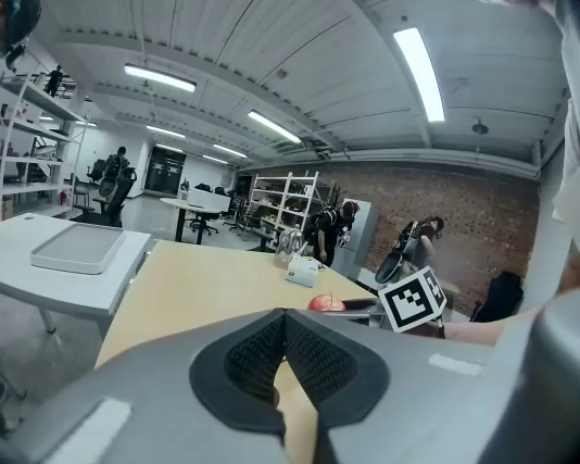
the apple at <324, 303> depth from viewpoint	1.0 feet
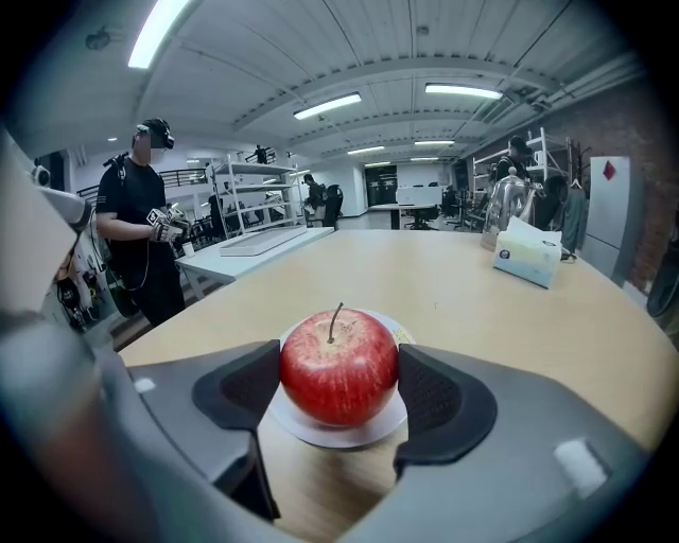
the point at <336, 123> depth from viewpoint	10.5 feet
